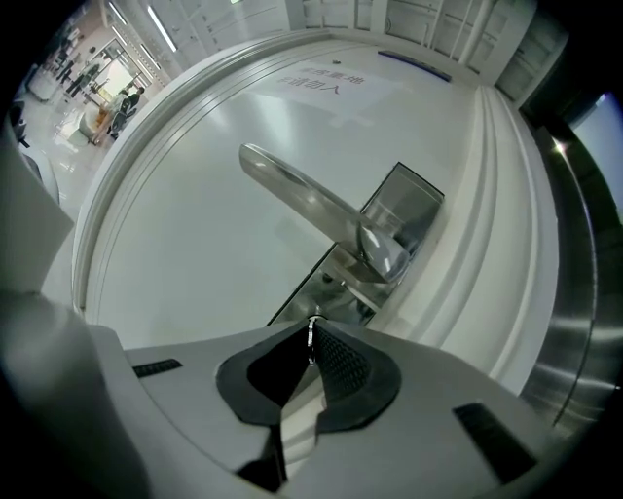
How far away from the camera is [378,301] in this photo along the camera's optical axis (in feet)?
0.37

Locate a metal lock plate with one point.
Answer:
(398, 210)

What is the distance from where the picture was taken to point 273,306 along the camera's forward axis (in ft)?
0.44

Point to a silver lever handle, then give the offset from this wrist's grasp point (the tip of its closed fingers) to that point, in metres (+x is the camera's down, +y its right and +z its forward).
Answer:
(303, 196), offset (-0.083, 0.001, -0.026)

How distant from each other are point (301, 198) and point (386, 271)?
6.2cm

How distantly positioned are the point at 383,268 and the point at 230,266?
0.484ft

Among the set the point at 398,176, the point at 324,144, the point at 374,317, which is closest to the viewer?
the point at 374,317

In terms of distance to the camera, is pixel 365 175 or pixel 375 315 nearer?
pixel 375 315

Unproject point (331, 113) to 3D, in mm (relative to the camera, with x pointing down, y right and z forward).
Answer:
(-211, 28, 180)

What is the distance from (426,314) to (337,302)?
2.87 inches

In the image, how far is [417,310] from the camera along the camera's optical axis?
0.322ft

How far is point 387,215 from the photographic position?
0.14m

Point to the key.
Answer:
(311, 330)

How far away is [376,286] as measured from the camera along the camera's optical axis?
0.371 ft

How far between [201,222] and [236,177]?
7.4 cm

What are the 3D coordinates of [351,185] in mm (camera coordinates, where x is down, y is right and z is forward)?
(-69, 42, 150)

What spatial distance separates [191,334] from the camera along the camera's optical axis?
0.440 feet

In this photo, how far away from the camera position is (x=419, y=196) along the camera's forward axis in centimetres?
13.5

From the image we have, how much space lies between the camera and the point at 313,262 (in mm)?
138

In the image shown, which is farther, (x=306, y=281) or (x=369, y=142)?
(x=369, y=142)
